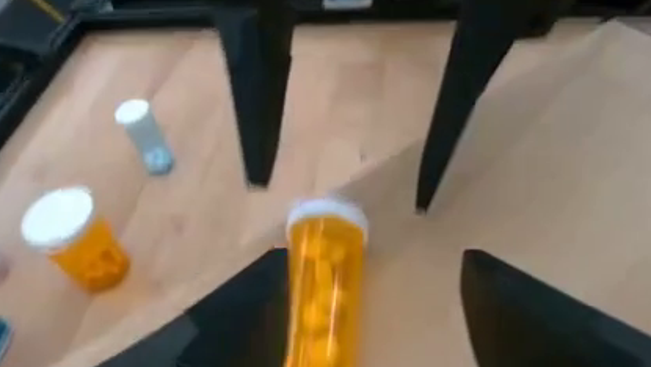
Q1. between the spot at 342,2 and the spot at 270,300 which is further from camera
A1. the spot at 342,2

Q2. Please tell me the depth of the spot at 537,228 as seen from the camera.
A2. 17.1 centimeters

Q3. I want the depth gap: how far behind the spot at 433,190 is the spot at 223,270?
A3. 2.8 centimeters

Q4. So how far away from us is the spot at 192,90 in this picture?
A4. 49.2 centimeters

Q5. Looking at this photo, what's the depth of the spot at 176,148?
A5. 43.9 centimeters

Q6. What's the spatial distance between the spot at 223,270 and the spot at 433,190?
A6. 7.9 centimeters

